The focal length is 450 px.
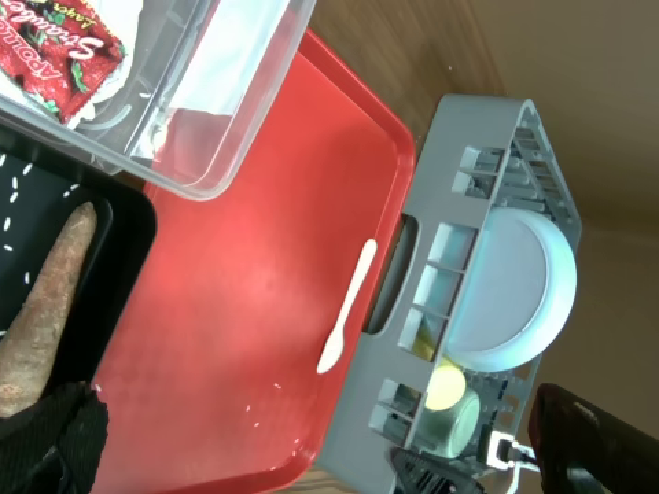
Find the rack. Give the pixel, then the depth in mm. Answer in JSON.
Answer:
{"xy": [482, 151], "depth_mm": 505}

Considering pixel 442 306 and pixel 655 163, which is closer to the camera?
pixel 442 306

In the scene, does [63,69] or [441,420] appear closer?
[63,69]

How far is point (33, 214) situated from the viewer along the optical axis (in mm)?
247

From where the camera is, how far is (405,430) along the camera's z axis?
0.469 m

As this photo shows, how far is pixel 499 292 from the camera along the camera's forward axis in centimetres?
44.8

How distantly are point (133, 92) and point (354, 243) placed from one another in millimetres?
276

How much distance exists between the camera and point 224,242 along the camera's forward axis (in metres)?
0.352

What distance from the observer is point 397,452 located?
1.523 ft

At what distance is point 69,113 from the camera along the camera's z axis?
224 mm

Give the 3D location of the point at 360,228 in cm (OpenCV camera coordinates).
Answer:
(3.3, -2.0, 48.3)

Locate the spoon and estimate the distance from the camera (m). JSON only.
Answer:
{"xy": [345, 308], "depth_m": 0.490}

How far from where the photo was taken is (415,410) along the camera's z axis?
46.7 cm

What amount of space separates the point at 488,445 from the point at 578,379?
56.8 cm

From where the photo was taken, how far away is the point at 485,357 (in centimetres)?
44.3

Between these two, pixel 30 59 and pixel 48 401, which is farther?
pixel 30 59

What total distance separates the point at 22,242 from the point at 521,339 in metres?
0.401

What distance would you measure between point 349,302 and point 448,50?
12.87 inches

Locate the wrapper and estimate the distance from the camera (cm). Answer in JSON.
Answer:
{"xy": [43, 47], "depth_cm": 21.1}

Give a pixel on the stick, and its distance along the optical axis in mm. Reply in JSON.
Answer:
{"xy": [40, 316], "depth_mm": 242}

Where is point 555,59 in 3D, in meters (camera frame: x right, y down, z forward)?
(0.295, -0.245, 0.585)
